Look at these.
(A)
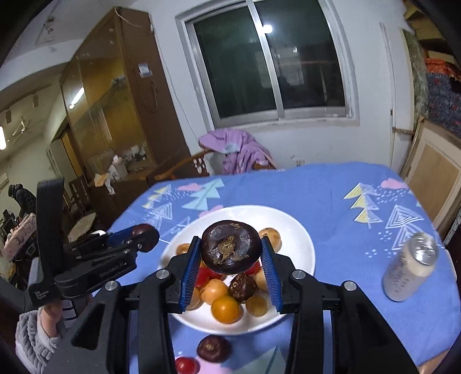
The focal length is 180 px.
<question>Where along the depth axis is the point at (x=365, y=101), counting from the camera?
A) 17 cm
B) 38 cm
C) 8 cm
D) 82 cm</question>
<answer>D) 82 cm</answer>
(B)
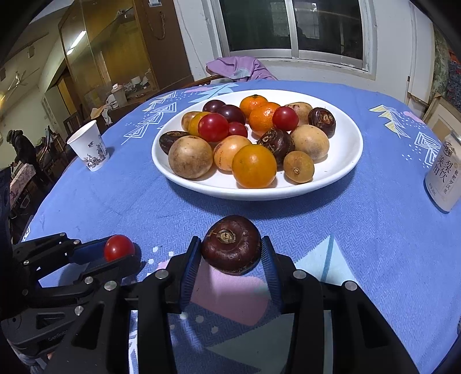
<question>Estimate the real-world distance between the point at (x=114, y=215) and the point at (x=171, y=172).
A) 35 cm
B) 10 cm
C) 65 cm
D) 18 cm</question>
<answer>B) 10 cm</answer>
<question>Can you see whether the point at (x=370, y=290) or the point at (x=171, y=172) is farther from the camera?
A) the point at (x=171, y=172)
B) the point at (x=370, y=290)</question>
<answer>A) the point at (x=171, y=172)</answer>
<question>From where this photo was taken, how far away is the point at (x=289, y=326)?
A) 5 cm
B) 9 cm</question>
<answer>B) 9 cm</answer>
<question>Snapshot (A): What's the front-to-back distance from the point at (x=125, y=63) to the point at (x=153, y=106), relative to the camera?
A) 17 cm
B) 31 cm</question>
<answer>B) 31 cm</answer>
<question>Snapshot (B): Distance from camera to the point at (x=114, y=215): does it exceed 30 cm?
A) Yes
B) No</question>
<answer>B) No</answer>
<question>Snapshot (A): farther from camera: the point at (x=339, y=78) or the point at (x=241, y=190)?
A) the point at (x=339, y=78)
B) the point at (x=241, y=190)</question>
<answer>A) the point at (x=339, y=78)</answer>
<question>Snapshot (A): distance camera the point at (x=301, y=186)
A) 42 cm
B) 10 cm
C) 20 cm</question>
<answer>A) 42 cm</answer>
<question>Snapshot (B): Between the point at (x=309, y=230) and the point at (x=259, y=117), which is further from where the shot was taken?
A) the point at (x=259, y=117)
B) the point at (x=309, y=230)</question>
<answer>A) the point at (x=259, y=117)</answer>
